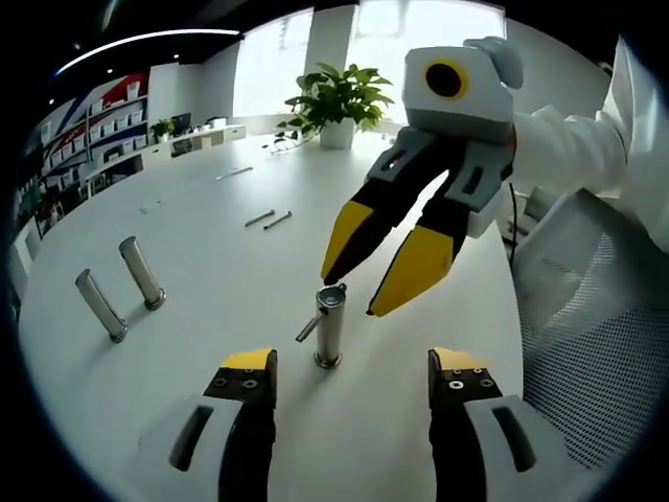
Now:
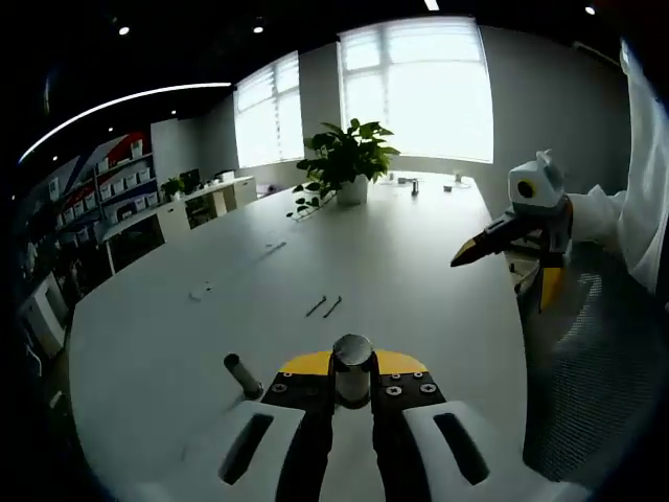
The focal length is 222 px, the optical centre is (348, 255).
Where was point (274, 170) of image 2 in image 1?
[268, 122]
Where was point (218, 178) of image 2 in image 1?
[210, 124]
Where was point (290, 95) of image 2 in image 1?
[297, 49]
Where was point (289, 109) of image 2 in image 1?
[293, 62]
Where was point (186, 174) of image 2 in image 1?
[177, 117]
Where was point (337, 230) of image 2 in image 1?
[311, 163]
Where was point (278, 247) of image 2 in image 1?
[243, 170]
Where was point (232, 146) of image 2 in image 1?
[229, 95]
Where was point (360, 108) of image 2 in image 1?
hidden
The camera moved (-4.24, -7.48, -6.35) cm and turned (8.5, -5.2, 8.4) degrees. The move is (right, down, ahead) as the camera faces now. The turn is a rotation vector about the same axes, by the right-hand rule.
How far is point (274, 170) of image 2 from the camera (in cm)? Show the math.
Match in image 1: (268, 122)
Lens distortion: too large to triangulate
Estimated depth ≈ 337.9 cm
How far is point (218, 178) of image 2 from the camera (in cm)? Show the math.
Match in image 1: (210, 124)
Lens distortion: too large to triangulate
Estimated depth ≈ 317.2 cm
